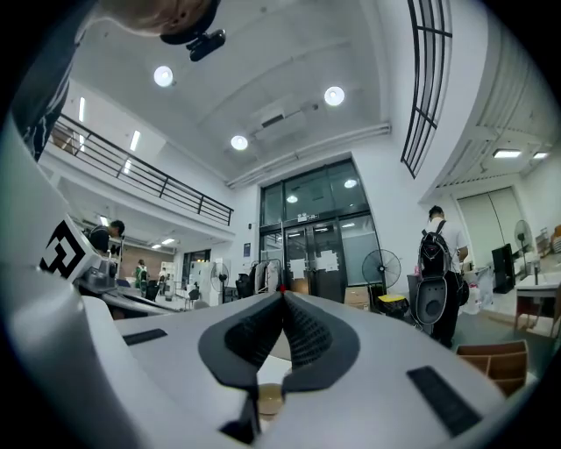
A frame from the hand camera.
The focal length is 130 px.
[INFO] front-most of point (x=378, y=257), point (x=324, y=237): point (x=378, y=257)
[INFO] proximity winner point (x=211, y=238) vs point (x=236, y=292): point (x=236, y=292)
[INFO] range to point (x=260, y=171) (centimeters): 506
